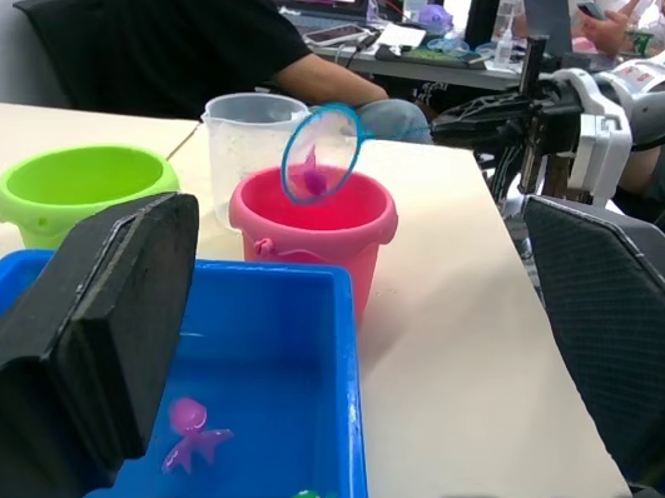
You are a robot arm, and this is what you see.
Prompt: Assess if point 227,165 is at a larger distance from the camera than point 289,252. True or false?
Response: True.

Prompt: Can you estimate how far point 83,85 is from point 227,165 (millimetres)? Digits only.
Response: 629

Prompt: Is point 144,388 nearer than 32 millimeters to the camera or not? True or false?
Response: False.

